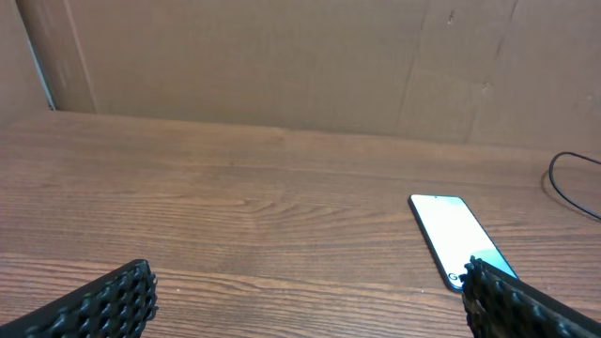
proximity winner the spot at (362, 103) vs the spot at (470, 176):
the spot at (470, 176)
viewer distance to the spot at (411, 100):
59.1 cm
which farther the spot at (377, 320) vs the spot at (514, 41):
the spot at (514, 41)
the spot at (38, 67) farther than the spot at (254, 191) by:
21.2 cm
